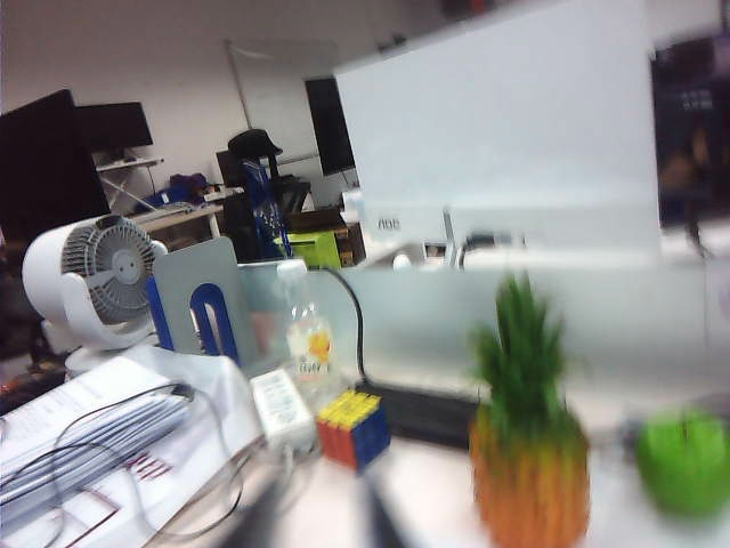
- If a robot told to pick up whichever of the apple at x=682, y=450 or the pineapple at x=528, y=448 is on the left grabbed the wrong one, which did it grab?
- The apple
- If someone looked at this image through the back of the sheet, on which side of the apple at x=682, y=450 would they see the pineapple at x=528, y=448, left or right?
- Right
